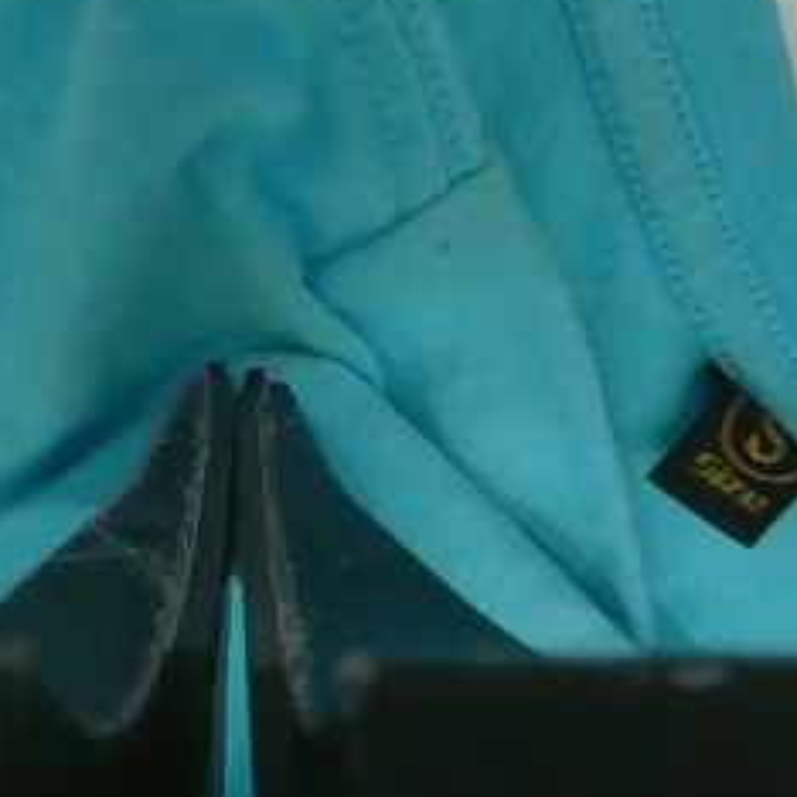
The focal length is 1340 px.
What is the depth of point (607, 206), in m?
0.159
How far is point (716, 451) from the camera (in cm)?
16.3
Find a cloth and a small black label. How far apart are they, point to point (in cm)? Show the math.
Cloth: pixel (345, 59), depth ≈ 14.7 cm
Small black label: pixel (740, 468), depth ≈ 16.3 cm
Gap across the image ≈ 6.9 cm
Depth gap = 16.3 - 14.7 = 1.6 cm
Total distance = √(gap across the image² + depth gap²) = √(6.9² + 1.6²) = 7.1 cm
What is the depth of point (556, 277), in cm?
15.7
